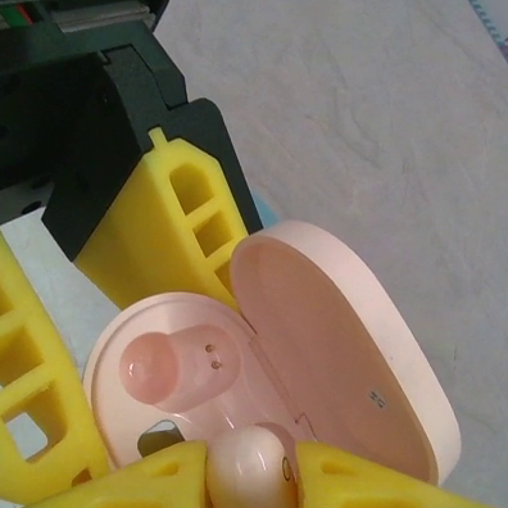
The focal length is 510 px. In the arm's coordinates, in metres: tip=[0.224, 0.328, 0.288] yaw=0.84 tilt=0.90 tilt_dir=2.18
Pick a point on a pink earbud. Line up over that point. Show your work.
Pink earbud: pixel (252, 481)
Spot straight below the gripper: (250, 470)
Error right in the image ≈ -0.003 m
Error up in the image ≈ -0.003 m
Image right, in the arm's axes = (cos(yaw), sin(yaw)) = (cos(0.84), sin(0.84)) = (0.667, 0.745)
Image up, in the arm's axes = (-sin(yaw), cos(yaw)) = (-0.745, 0.667)
Move = error right × image right + error up × image up = -0.003 × (0.667, 0.745) + (-0.003) × (-0.745, 0.667) = (0.000, -0.004) m
Target = tip + move = (0.224, 0.328) + (0.000, -0.004) = (0.224, 0.324) m
Length of the move = √(0.000² + (-0.004)²) = 0.004 m
Lined up to begin with (within 0.02 m)? 0.004 < 0.02, so yes
